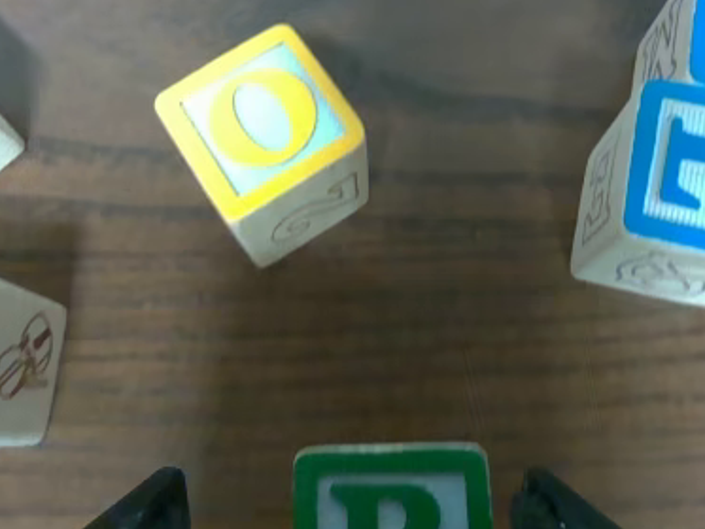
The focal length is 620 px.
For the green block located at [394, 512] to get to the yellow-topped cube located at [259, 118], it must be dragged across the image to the left.
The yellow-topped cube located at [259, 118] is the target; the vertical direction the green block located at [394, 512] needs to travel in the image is up.
